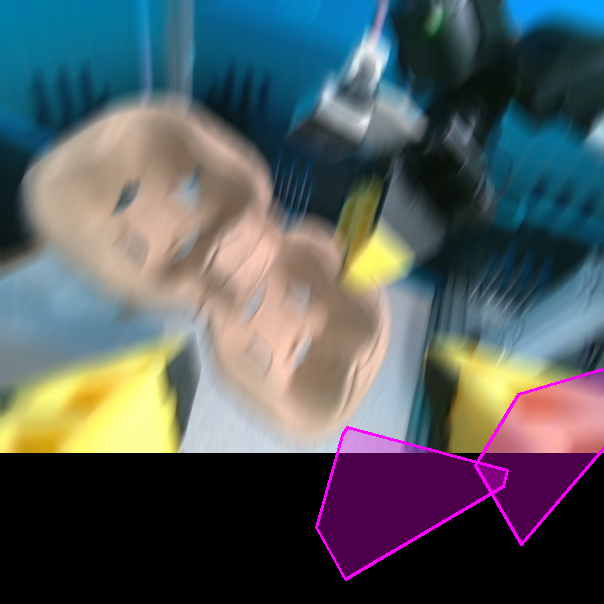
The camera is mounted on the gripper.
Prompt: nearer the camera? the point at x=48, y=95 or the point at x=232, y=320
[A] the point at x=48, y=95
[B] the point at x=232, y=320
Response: [B]

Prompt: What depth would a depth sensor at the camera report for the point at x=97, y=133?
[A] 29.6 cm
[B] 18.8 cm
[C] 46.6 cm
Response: [B]

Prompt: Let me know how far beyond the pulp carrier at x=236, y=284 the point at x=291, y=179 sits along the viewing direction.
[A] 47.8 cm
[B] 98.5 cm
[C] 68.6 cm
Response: [C]

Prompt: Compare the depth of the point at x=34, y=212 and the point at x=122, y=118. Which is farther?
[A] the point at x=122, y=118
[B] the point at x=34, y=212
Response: [A]

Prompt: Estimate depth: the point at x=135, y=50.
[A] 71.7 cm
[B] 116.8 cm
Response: [A]

